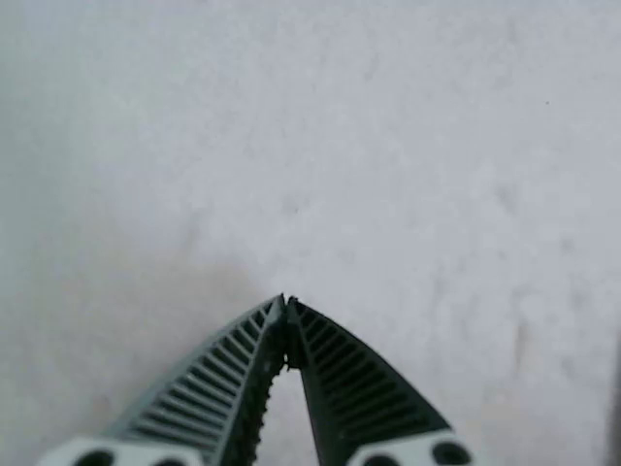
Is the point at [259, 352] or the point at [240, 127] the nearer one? The point at [259, 352].
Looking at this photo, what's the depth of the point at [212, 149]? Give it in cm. 14.9 centimetres.
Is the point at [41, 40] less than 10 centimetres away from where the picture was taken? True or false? False.
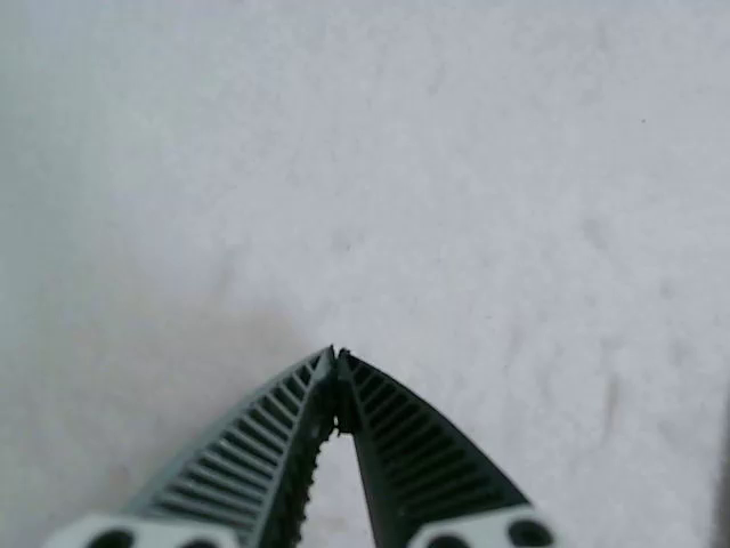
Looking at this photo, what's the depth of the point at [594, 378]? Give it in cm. 14.7 centimetres.
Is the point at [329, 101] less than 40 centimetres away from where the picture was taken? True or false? True.
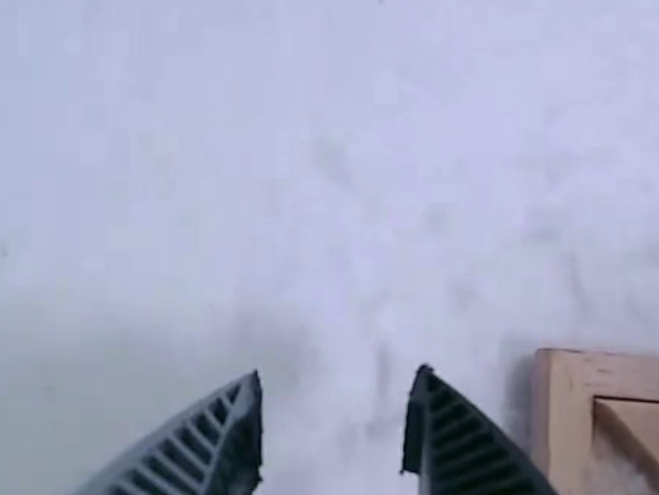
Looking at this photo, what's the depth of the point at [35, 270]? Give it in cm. 14.7 centimetres.
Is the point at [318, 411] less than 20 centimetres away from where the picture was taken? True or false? True.
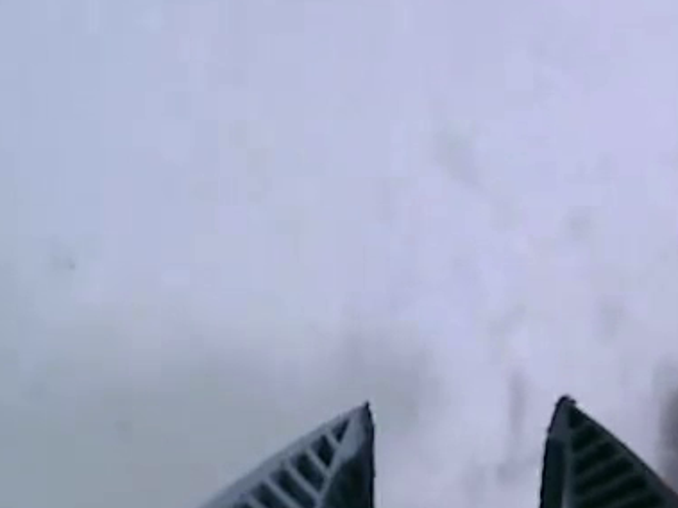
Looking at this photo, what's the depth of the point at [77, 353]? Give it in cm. 15.2 centimetres.
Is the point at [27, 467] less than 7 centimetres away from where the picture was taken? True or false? False.
